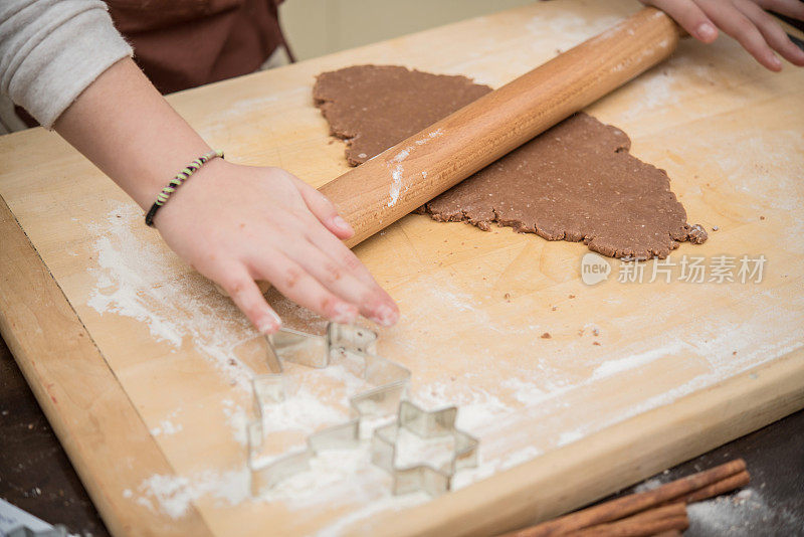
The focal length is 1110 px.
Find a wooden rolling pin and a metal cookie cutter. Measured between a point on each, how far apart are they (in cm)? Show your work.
Wooden rolling pin: pixel (497, 123), depth: about 70.0 cm
Metal cookie cutter: pixel (360, 403), depth: about 55.7 cm
Difference in the image plane: about 17.9 cm
Depth difference = 70.0 - 55.7 = 14.3 cm
Distance = sqrt(difference in the image plane^2 + depth difference^2) = sqrt(17.9^2 + 14.3^2) = 22.9 cm
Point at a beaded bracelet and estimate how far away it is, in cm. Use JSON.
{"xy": [179, 183], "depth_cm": 59.7}
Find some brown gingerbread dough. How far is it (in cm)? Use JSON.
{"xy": [521, 180], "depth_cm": 71.0}
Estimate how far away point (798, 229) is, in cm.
68.5
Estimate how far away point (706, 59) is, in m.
0.865
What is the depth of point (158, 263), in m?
0.646
